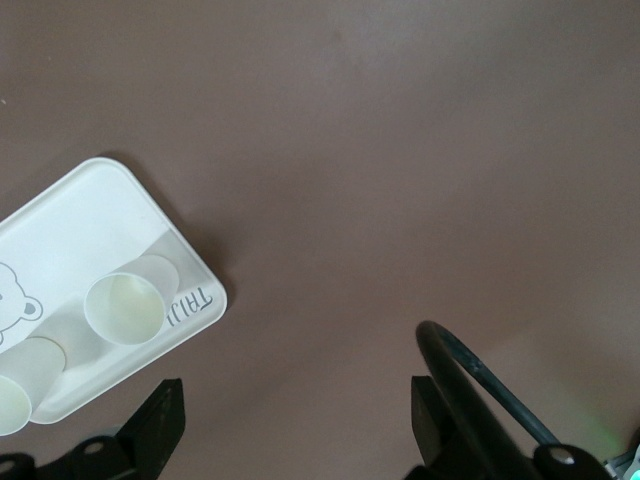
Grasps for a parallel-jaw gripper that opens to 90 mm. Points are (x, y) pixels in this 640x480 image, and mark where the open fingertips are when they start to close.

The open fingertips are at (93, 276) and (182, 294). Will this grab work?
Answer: Yes

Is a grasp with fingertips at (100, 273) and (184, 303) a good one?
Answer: Yes

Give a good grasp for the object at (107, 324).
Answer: [[105, 264], [177, 317]]

